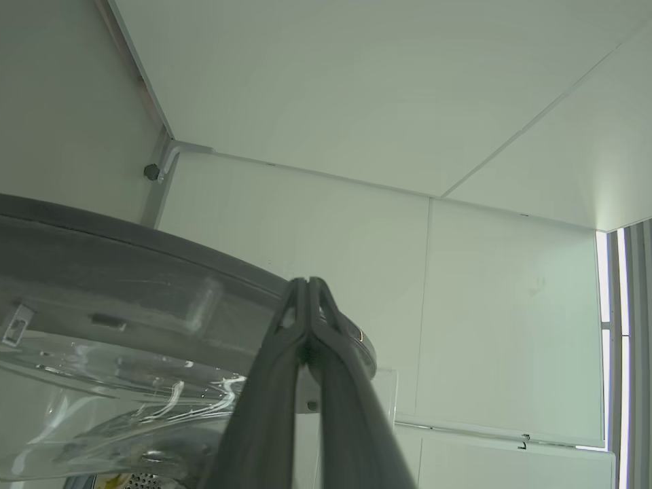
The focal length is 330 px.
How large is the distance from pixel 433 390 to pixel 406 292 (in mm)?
346

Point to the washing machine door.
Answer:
[40,264]

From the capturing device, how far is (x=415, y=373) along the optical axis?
1.185 metres

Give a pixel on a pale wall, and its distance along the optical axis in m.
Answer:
(482,306), 1.267 m

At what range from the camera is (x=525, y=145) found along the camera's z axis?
95.8cm

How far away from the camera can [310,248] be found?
123.8cm

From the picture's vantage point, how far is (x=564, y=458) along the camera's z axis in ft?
3.920

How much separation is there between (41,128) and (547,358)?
1712 millimetres

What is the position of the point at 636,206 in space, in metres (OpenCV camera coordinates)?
(1.042, -0.127, 1.139)

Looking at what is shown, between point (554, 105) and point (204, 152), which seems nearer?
point (554, 105)

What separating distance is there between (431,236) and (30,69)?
4.214 ft

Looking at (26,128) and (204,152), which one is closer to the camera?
(26,128)

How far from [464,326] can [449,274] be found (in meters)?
0.195

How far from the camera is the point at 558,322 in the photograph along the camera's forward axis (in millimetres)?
1287

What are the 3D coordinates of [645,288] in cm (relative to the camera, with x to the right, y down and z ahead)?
(145.9, 20.0, 155.3)

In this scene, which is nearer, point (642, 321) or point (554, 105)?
point (554, 105)

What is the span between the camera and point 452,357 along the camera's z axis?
3.978 feet

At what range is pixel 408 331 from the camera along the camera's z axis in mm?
1213

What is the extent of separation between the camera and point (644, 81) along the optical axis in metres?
0.702
